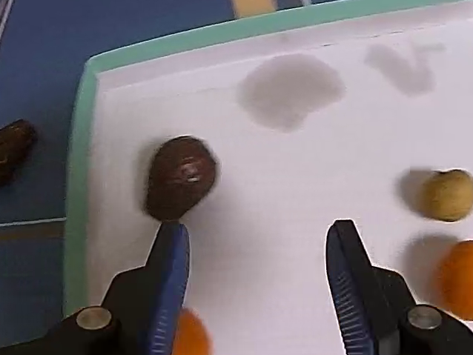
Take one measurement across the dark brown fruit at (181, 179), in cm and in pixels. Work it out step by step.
Physical span ≈ 3.2 cm
Edge pixels: (148, 176), (214, 182)
Span in pixels = √((214 - 148)² + (182 - 176)²) = 66 px
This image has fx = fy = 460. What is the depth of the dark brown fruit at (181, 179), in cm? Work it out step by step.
Distance from the camera = focal length × physical span / span in pixels = 460 × 3.2 / 66 = 22.3 cm
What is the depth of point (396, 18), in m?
0.262
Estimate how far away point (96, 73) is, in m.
0.261
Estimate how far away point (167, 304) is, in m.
0.084
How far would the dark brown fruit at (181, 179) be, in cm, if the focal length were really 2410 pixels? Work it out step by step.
Distance from the camera = focal length × physical span / span in pixels = 2410 × 3.2 / 66 = 116.8 cm
